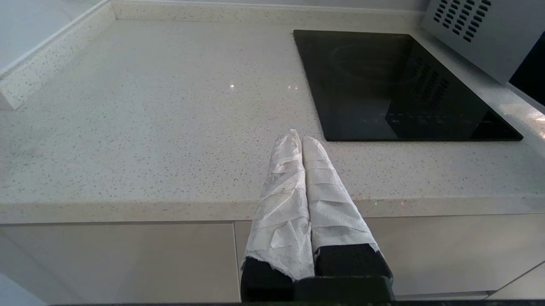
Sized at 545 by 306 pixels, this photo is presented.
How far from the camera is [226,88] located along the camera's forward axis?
1.642 ft

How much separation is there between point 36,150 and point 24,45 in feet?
0.803

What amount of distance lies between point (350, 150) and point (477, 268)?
31.4 cm

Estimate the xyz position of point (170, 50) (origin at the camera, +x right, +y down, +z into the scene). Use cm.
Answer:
(-23.0, -23.6, 61.1)

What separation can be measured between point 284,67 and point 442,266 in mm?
461

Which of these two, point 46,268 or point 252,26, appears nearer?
point 46,268

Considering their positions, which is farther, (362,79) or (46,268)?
(362,79)

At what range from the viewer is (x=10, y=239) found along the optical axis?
33.8 centimetres

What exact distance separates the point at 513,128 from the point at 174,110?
54.5 centimetres

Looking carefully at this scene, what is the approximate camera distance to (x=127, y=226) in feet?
1.097

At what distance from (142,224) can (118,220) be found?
28 millimetres

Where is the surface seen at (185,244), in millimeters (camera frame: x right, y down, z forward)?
(-117, 115, 362)

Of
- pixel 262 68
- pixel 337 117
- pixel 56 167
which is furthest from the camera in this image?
pixel 262 68

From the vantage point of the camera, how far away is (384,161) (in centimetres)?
37.8

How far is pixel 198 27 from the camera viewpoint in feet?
2.383

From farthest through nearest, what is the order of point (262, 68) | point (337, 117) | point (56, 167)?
1. point (262, 68)
2. point (337, 117)
3. point (56, 167)

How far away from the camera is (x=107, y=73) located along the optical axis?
526mm

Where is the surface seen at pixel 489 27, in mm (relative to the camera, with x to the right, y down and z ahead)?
(430, -260, 550)

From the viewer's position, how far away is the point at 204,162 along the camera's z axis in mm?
361

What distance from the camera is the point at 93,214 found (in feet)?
1.044

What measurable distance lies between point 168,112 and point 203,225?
202 millimetres

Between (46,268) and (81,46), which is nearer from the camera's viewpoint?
(46,268)

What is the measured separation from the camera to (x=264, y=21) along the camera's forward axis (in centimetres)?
77.3
